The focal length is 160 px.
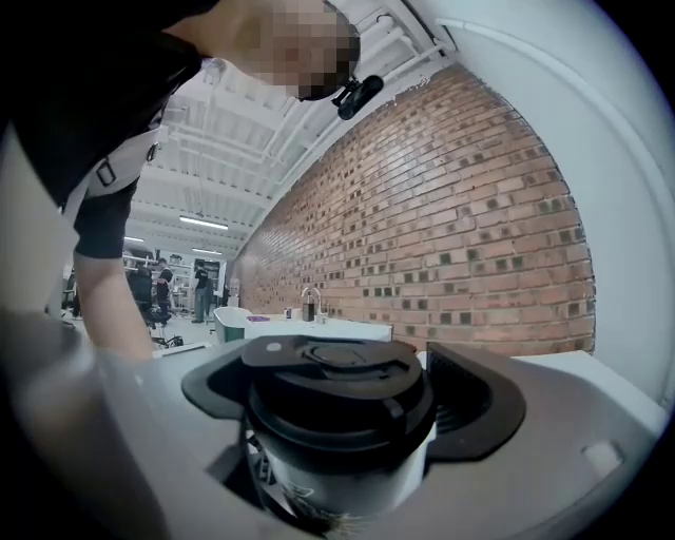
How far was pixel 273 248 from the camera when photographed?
213.8 cm

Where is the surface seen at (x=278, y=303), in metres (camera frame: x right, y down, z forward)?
(-0.736, 0.430, 1.738)

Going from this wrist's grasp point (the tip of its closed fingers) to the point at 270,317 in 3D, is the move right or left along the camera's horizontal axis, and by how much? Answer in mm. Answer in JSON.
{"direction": "left", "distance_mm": 563}

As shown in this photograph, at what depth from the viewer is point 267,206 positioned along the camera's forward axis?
9.787ft

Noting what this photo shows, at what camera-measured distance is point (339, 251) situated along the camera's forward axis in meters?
1.071

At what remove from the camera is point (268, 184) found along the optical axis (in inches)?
100.11

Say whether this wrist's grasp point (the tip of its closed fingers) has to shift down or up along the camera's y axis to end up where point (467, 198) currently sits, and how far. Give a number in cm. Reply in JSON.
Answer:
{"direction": "up", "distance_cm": 32.8}

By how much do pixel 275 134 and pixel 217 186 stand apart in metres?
1.788

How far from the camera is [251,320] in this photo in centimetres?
98.9

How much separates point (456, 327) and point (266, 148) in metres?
2.309

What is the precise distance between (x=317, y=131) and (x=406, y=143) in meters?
1.429

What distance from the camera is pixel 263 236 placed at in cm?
272.0

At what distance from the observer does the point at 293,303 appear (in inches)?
57.71

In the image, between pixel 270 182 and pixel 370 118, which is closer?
pixel 370 118

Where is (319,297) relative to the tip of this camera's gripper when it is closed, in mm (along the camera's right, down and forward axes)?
(-168, 181, 1036)

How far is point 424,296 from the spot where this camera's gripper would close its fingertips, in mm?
632

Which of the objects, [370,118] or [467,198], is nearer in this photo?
[467,198]

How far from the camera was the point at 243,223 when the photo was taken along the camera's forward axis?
380.3 centimetres

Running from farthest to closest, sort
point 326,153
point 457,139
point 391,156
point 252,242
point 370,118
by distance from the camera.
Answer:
point 252,242 → point 326,153 → point 370,118 → point 391,156 → point 457,139

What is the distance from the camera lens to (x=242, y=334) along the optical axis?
1.692m

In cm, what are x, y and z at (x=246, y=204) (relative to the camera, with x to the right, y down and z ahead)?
(-211.0, -134.8, 305.1)

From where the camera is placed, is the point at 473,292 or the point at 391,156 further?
the point at 391,156

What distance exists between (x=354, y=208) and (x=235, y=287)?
13.494ft

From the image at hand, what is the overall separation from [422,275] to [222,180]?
3.357m

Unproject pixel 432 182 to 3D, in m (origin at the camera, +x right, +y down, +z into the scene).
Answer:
(0.422, -0.390, 0.645)

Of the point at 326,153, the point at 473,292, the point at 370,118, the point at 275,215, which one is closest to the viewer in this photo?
the point at 473,292

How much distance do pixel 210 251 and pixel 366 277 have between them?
535.4cm
